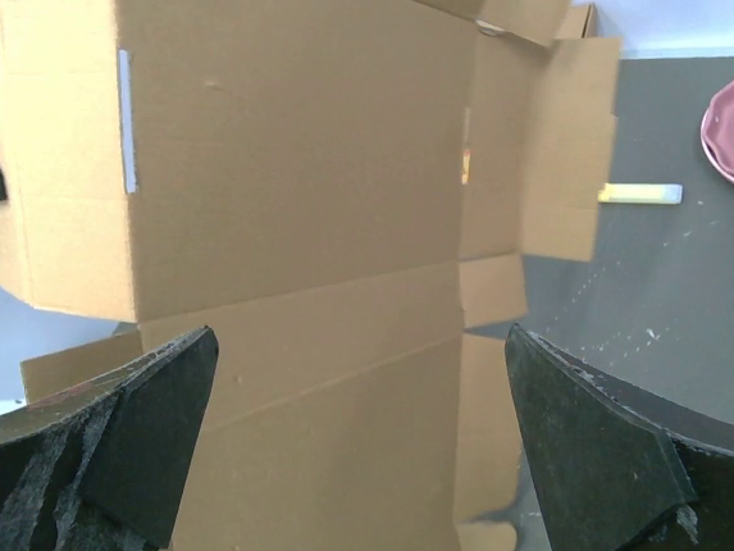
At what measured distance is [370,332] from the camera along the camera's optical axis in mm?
330

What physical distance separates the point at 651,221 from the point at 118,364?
0.545 m

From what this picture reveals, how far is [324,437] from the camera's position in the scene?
0.316 metres

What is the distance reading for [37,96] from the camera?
0.720ft

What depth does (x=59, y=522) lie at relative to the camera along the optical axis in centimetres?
7.5

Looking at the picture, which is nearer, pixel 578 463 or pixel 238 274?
pixel 578 463

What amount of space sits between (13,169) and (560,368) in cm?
25.1

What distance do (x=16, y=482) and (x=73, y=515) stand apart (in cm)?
1.7

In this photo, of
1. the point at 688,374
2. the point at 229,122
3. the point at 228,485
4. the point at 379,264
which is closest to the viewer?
the point at 229,122

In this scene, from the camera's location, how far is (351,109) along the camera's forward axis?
289 millimetres

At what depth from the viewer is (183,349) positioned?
124mm

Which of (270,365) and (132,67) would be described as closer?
(132,67)

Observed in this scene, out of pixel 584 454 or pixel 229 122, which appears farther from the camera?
pixel 229 122

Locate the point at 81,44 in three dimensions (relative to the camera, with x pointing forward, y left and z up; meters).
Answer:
(0.208, 0.120, 0.097)

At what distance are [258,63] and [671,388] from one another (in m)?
0.451

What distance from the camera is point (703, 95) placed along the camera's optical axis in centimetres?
59.9

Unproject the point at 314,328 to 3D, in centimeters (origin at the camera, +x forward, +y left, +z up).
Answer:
(29.8, 3.1, -3.1)

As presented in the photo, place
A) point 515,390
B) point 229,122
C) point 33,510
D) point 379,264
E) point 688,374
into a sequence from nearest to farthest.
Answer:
point 33,510
point 515,390
point 229,122
point 379,264
point 688,374

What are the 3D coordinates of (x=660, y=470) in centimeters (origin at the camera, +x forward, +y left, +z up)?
(7.2, -4.3, -2.8)

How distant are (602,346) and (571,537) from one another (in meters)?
0.449

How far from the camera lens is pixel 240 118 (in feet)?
0.806

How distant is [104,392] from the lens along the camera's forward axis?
93 millimetres

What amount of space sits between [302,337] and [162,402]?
18.3 centimetres
